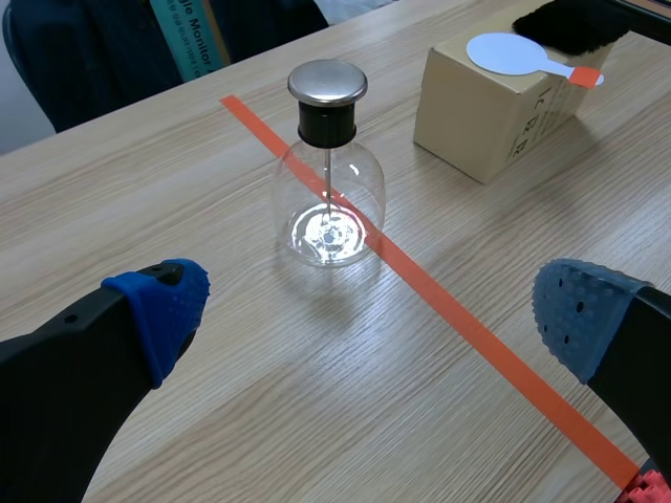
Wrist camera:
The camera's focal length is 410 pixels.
### How far is pixel (284, 46) from me, looking through this camera?
Approximately 22.4 inches

### Which is closest to the camera between pixel (63, 241) and pixel (366, 402)?
Pixel (366, 402)

### Which is the far one, pixel (377, 169) or pixel (604, 43)?
Pixel (604, 43)

### is pixel (83, 183) further away than 30 inches from cam
Yes or no?
No

### In this picture, how far from the camera is pixel (106, 133)?
Approximately 18.3 inches

